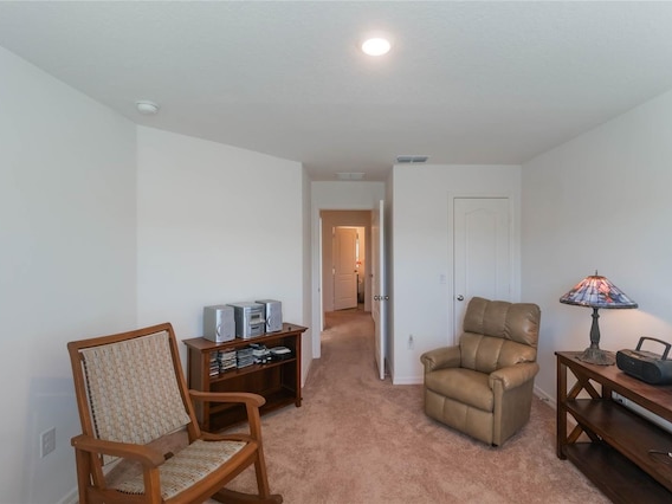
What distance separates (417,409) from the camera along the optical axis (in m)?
2.87

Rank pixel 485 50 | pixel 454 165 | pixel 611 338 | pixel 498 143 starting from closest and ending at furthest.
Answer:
pixel 485 50
pixel 611 338
pixel 498 143
pixel 454 165

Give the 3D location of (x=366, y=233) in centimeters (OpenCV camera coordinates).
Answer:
(68, -40, 719)

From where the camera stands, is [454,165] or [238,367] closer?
[238,367]

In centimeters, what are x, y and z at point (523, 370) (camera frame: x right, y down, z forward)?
(138, 87, 233)

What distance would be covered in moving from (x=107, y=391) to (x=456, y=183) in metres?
3.38

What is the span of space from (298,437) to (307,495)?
0.62m

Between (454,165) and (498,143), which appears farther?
(454,165)

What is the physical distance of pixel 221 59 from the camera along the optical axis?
159cm

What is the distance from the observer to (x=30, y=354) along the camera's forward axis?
1.73 m

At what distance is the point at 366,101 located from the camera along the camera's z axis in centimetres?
199

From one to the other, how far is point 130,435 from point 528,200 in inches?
148

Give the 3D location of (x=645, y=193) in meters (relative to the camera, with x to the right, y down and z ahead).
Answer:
(1.97, -0.37, 1.98)

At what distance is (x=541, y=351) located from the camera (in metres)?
3.07

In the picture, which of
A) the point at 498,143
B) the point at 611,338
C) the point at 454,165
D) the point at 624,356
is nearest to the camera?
the point at 624,356

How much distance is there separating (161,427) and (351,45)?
2193 millimetres

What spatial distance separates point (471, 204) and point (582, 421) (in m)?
2.21

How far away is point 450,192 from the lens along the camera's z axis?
11.5 ft

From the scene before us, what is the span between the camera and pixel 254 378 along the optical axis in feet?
10.2

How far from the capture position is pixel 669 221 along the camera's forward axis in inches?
71.9

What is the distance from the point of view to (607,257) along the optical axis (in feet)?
7.48

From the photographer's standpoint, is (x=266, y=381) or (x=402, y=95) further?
(x=266, y=381)

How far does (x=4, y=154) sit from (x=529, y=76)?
102 inches
